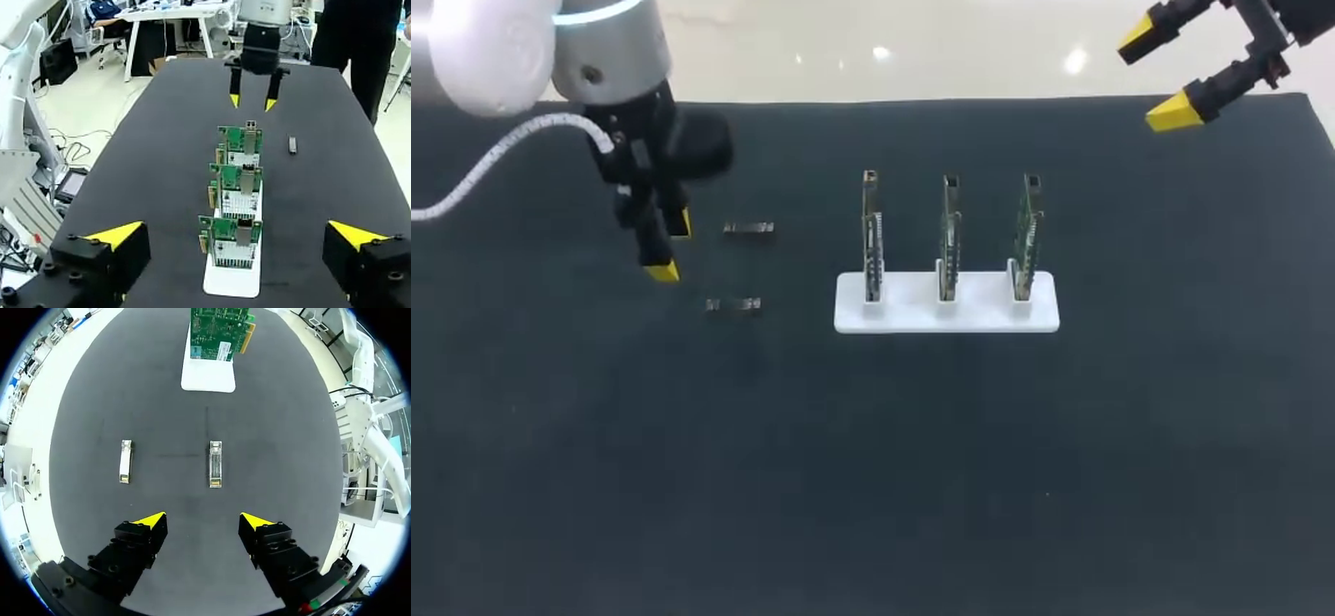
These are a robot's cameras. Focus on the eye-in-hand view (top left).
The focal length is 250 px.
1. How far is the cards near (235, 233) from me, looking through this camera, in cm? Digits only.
24.7
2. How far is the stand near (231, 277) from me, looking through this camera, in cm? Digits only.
32.3
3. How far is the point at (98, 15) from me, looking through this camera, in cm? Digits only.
258.1
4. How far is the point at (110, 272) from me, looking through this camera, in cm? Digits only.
7.4
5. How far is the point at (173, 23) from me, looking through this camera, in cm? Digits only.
273.3
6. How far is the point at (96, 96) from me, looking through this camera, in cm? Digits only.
242.4
